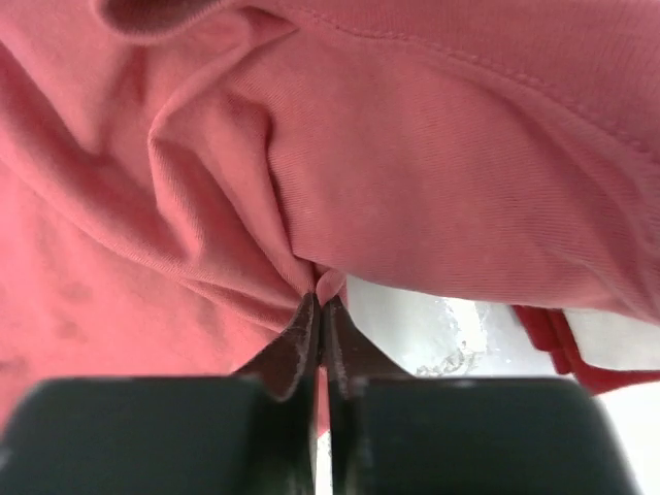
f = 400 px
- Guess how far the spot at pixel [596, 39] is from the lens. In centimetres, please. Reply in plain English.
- That's 8 centimetres.
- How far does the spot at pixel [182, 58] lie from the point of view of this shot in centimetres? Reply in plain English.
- Roughly 11 centimetres from the viewpoint.
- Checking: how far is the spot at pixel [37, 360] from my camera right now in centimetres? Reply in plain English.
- About 17 centimetres.
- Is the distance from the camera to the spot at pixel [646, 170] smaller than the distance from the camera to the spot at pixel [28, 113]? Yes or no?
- Yes.
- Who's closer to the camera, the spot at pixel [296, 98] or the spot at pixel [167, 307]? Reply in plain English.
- the spot at pixel [296, 98]
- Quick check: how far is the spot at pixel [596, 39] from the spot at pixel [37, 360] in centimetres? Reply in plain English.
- Estimated: 22 centimetres.
